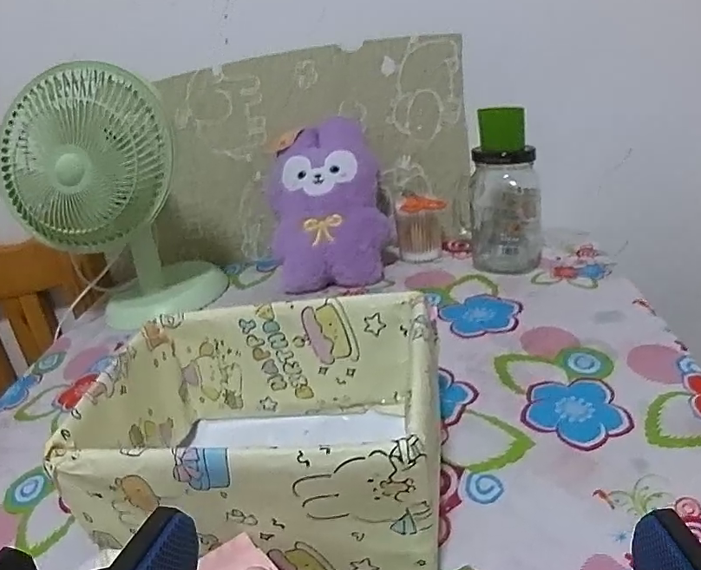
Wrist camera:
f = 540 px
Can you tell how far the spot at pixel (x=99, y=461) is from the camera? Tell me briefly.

Roughly 22 cm.

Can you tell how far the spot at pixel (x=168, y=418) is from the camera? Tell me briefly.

Roughly 35 cm.

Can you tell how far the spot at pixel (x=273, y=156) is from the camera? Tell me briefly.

Roughly 71 cm.

